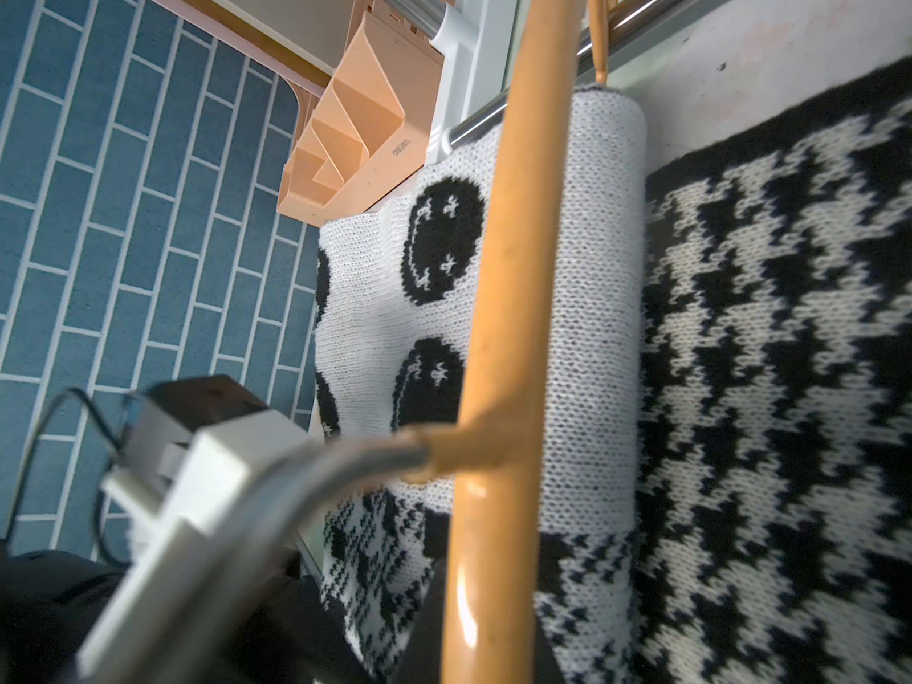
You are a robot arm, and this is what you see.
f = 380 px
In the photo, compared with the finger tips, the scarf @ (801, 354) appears higher.
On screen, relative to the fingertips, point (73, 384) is higher.
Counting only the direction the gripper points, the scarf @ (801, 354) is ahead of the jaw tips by 49 mm.
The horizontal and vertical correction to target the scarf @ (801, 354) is 108 mm to the right and 31 mm up.
